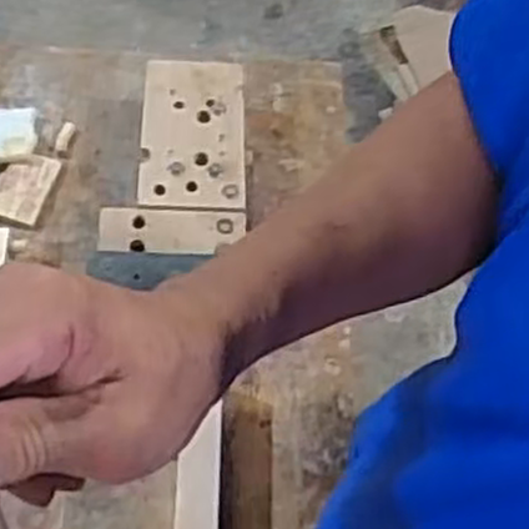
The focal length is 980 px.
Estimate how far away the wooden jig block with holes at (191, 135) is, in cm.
77.9
